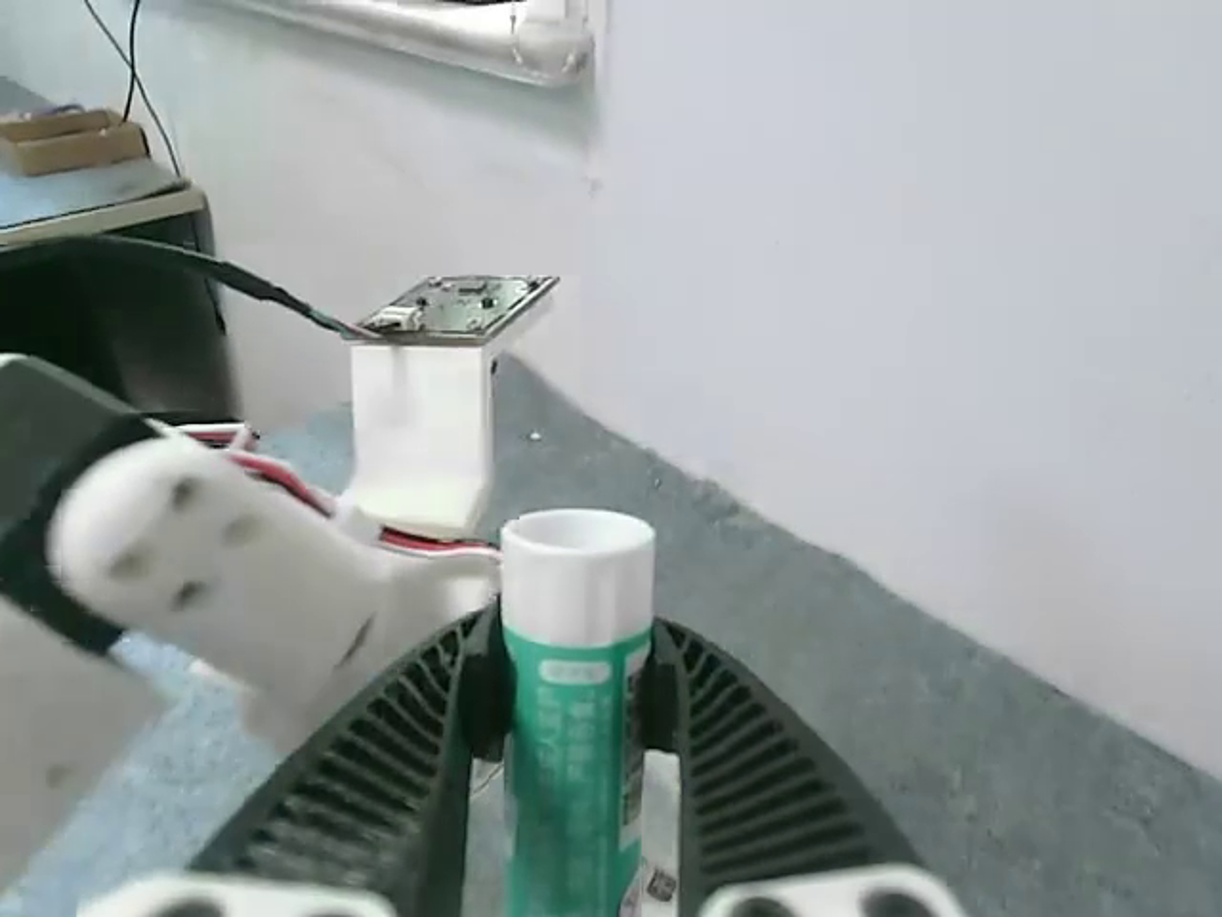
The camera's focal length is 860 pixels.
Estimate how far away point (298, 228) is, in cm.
92.8
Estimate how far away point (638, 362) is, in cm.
61.5
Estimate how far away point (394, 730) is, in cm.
9.7
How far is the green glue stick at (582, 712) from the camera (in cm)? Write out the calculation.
Physical size ≈ 1.7 cm
Opposite edges: (512, 712), (638, 712)
Apparent size = 638 - 512 = 126 px
Distance = focal length · physical size / apparent size = 860 · 1.7 / 126 = 11.6 cm
